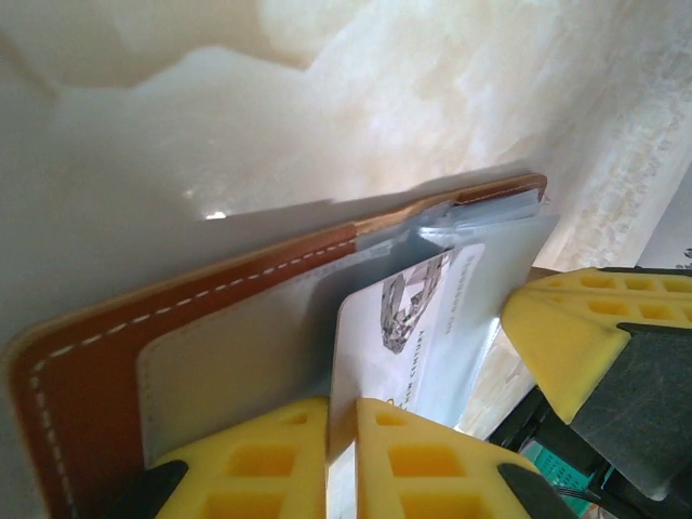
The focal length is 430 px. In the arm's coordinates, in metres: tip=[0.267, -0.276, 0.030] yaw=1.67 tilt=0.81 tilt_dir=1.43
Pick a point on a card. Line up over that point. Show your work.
Card: pixel (422, 325)
Where the gripper would land: (313, 393)
Error right in the image ≈ 0.030 m
Error up in the image ≈ 0.007 m
Image right, in the arm's axes = (cos(yaw), sin(yaw)) = (cos(1.67), sin(1.67)) = (-0.099, 0.995)
Image up, in the arm's axes = (-sin(yaw), cos(yaw)) = (-0.995, -0.099)
Move = error right × image right + error up × image up = 0.030 × (-0.099, 0.995) + 0.007 × (-0.995, -0.099) = (-0.010, 0.029) m
Target = tip + move = (0.267, -0.276) + (-0.010, 0.029) = (0.257, -0.247) m
Length of the move = √((-0.010)² + 0.029²) = 0.031 m
Lined up to begin with (within 0.02 m)? 0.031 ≥ 0.02, so no
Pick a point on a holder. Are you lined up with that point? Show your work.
Holder: pixel (88, 411)
Where the gripper would land: (313, 393)
Error right in the image ≈ -0.040 m
Error up in the image ≈ 0.032 m (measured in the arm's xy plane; from this camera angle, the point appears below the landing spot)
Image right, in the arm's axes = (cos(yaw), sin(yaw)) = (cos(1.67), sin(1.67)) = (-0.099, 0.995)
Image up, in the arm's axes = (-sin(yaw), cos(yaw)) = (-0.995, -0.099)
Move = error right × image right + error up × image up = -0.040 × (-0.099, 0.995) + 0.032 × (-0.995, -0.099) = (-0.028, -0.043) m
Target = tip + move = (0.267, -0.276) + (-0.028, -0.043) = (0.239, -0.319) m
Length of the move = √((-0.028)² + (-0.043)²) = 0.051 m
Lined up (within 0.02 m)? 0.051 ≥ 0.02, so no
